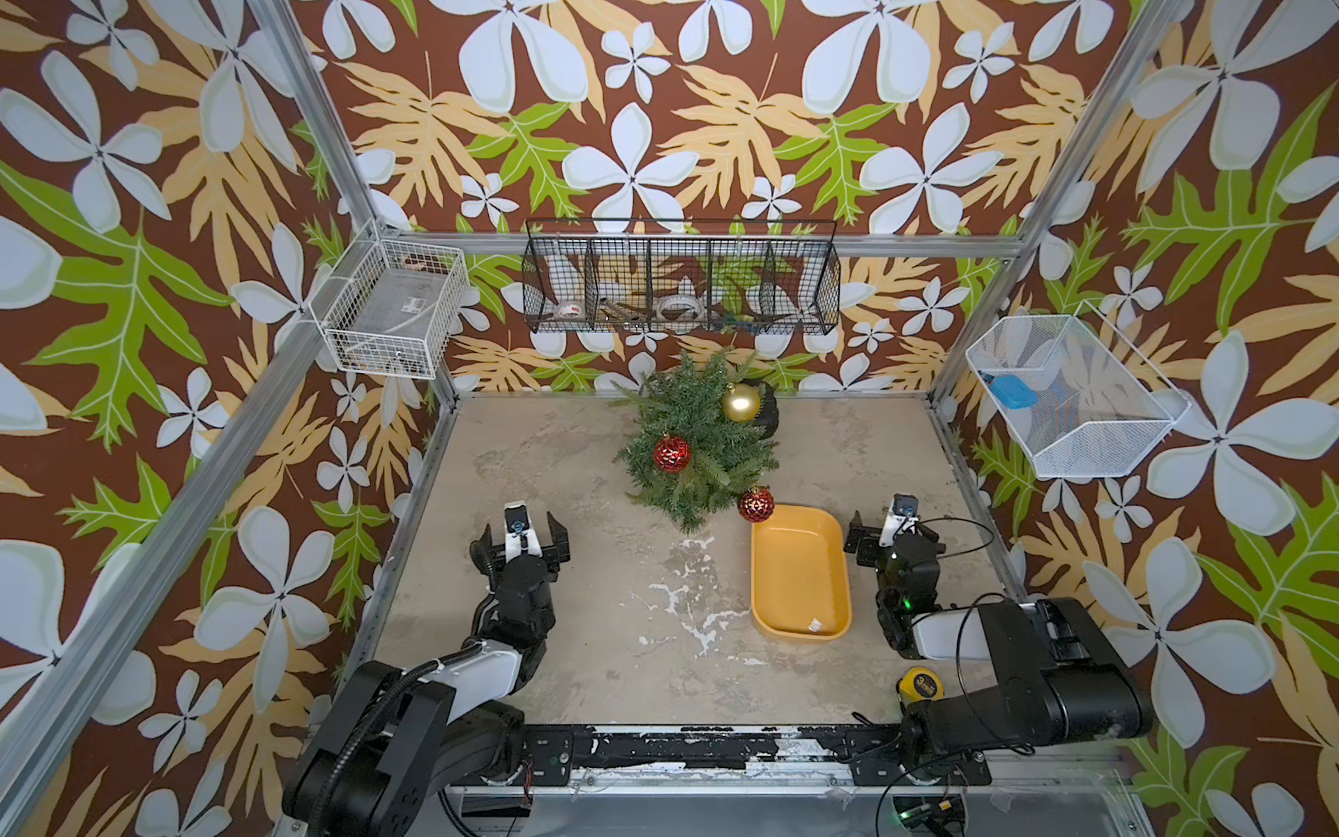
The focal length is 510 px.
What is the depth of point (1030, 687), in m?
0.452
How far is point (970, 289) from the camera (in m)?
1.048
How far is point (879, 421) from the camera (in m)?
1.195
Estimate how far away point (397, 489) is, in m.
1.043
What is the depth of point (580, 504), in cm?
103.9
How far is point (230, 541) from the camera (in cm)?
63.6
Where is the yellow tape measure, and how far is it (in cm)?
(918, 683), 80.3 cm
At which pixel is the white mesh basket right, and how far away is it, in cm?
(1101, 405), 79.1 cm
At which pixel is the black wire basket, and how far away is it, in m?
(782, 275), 0.991 m
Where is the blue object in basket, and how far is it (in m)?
(1013, 391), 0.871 m
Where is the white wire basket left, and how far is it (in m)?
(390, 307), 0.870 m
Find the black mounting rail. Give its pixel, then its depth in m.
(856, 752), 0.756 m
